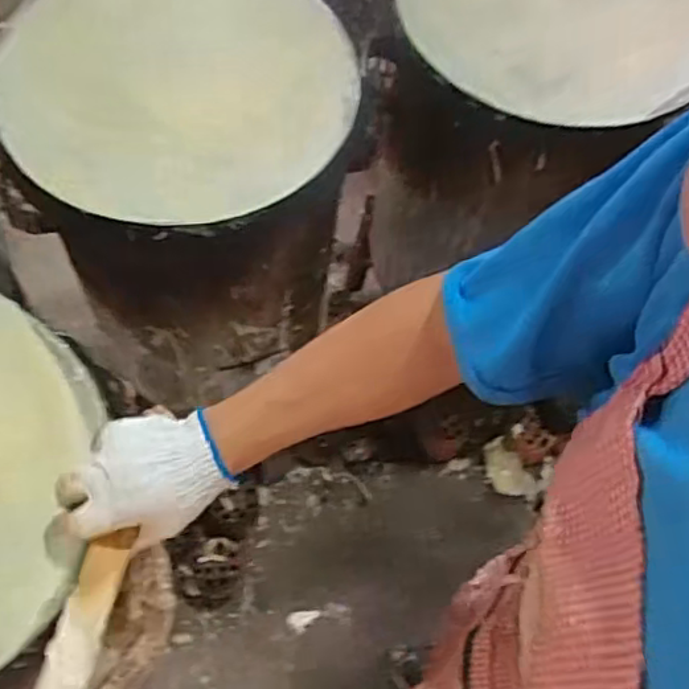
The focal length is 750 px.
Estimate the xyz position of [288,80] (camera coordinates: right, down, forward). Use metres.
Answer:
(-0.064, -0.291, 0.887)

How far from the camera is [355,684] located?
126.7cm

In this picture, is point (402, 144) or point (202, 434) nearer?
point (202, 434)

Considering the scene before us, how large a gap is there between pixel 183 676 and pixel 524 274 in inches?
46.05

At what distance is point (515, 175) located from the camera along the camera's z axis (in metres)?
0.966

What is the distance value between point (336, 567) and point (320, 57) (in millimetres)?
903

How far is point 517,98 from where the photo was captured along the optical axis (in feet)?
2.921

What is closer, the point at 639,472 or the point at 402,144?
the point at 639,472

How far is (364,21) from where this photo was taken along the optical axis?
122.8 cm

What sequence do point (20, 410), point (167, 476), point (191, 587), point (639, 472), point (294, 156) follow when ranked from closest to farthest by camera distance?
point (639, 472) < point (167, 476) < point (20, 410) < point (294, 156) < point (191, 587)

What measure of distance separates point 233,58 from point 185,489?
0.545 m

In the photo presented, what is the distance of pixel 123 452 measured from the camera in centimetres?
54.8

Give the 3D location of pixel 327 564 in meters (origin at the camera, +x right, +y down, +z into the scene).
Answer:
(-0.033, 0.423, 1.406)

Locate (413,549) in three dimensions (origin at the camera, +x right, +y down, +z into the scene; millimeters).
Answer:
(134, 402, 1437)

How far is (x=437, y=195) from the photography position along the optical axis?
1058 mm

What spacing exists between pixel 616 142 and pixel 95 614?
742 millimetres

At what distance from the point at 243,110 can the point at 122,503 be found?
19.33 inches

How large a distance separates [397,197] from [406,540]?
0.669 meters

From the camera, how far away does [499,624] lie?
50.8 centimetres

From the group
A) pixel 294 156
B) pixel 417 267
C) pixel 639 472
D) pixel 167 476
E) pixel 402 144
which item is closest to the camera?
pixel 639 472

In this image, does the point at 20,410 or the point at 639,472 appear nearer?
the point at 639,472

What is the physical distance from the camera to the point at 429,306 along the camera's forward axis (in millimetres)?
507

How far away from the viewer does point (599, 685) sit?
29.5 centimetres
